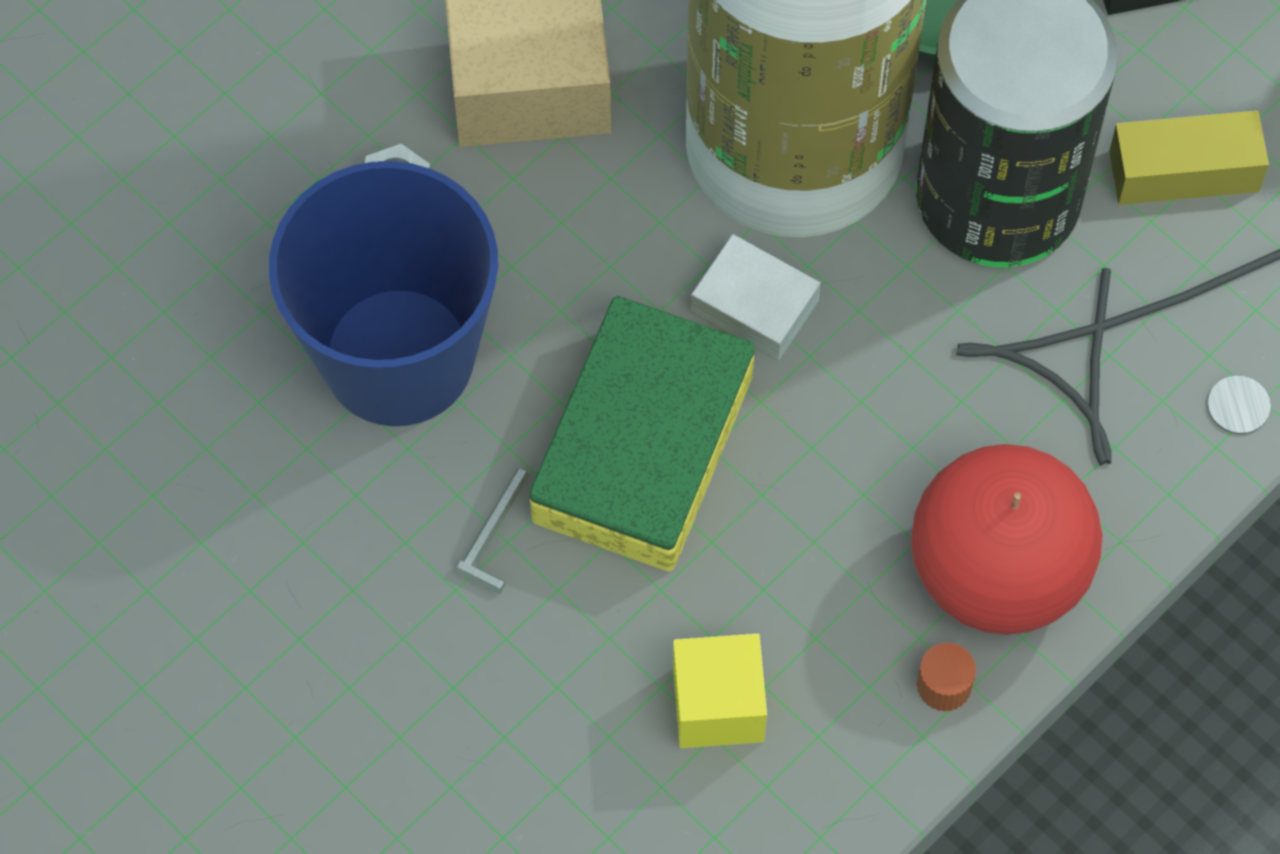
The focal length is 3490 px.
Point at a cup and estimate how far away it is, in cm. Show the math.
Position in the image: (387, 286)
Endpoints: (326, 176), (463, 388)
Span in the image = sqrt((463 - 326)^2 + (388 - 176)^2) = 252 px
Real span: about 9.8 cm
Depth = focal length * real span / span in the image = 3490 * 9.8 / 252 = 135.7 cm
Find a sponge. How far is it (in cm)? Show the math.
Position in the image: (642, 433)
Endpoints: (595, 545), (687, 319)
Span in the image = sqrt((687 - 595)^2 + (545 - 319)^2) = 244 px
Real span: about 9.4 cm
Depth = focal length * real span / span in the image = 3490 * 9.4 / 244 = 134.5 cm
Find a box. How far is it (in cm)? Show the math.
Position in the image: (528, 69)
Endpoints: (452, 73), (606, 59)
Span in the image = sqrt((606 - 452)^2 + (73 - 59)^2) = 155 px
Real span: about 6.1 cm
Depth = focal length * real span / span in the image = 3490 * 6.1 / 155 = 137.3 cm
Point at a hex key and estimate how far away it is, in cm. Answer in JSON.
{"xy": [488, 534], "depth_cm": 132.9}
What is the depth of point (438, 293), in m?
1.364
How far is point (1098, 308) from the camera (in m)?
1.368
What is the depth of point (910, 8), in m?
1.255
